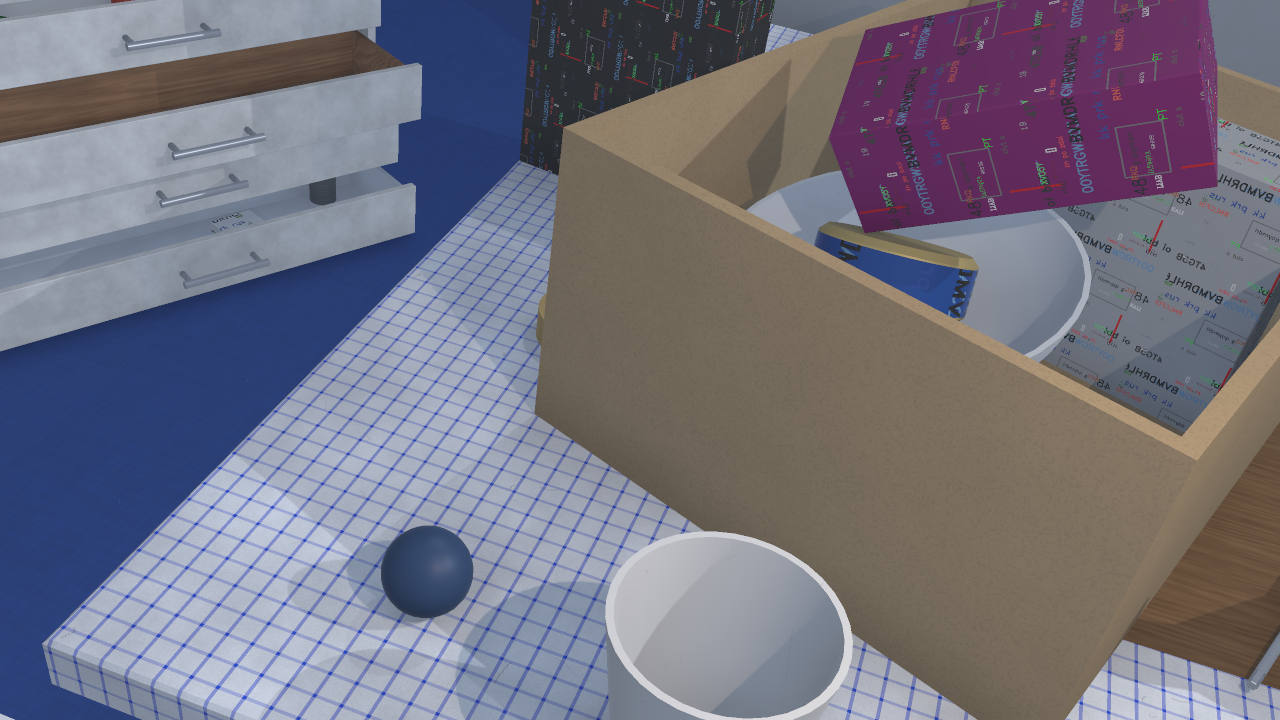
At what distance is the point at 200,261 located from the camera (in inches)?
67.47

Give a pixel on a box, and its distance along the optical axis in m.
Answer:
[1028, 109], 0.539 m

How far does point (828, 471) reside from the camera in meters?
0.53

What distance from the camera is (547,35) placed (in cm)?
81.7

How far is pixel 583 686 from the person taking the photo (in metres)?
0.51

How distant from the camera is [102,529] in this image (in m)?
1.38

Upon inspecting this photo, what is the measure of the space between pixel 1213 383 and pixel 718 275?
337 millimetres

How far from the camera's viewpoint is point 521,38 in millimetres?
2684

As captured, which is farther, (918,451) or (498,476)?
(498,476)

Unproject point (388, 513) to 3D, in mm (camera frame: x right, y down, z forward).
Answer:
(-121, 74, 579)

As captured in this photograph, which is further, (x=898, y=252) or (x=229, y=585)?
(x=898, y=252)

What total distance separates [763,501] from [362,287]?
4.502ft

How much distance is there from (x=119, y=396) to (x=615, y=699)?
1.32 m

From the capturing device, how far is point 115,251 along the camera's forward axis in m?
1.80

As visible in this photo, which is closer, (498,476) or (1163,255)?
(498,476)

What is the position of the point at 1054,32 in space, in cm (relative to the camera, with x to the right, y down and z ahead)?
(19.5, -15.4, 56.7)

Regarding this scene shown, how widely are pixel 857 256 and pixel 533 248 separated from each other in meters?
0.26

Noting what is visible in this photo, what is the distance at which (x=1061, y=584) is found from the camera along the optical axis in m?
0.47
